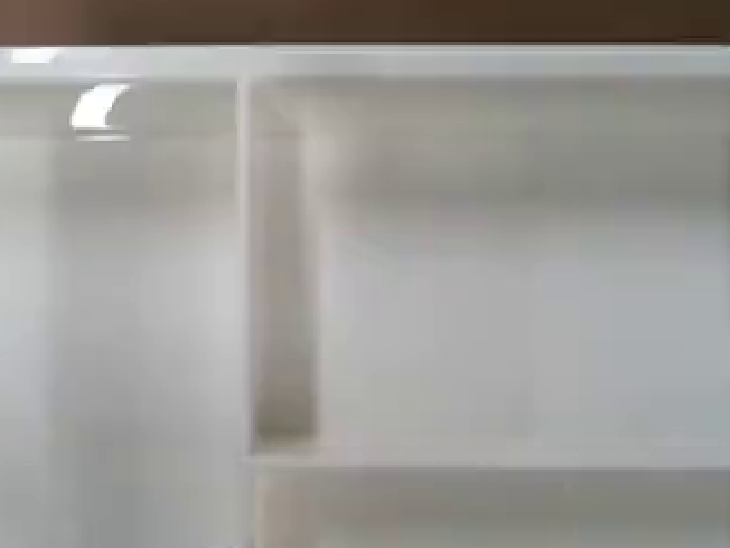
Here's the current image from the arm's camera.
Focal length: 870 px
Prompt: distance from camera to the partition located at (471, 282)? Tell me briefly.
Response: Close to 0.214 metres.

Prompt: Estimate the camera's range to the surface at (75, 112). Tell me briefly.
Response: 0.197 metres, roughly.

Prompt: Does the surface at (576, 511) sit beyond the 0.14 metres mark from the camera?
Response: yes

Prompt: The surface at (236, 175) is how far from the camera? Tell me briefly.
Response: The surface at (236, 175) sits about 0.206 metres away.

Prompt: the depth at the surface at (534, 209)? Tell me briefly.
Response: I'd estimate 0.215 metres.

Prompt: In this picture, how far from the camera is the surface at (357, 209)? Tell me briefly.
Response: Roughly 0.213 metres.

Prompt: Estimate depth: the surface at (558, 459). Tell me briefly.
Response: Looks like 0.208 metres.

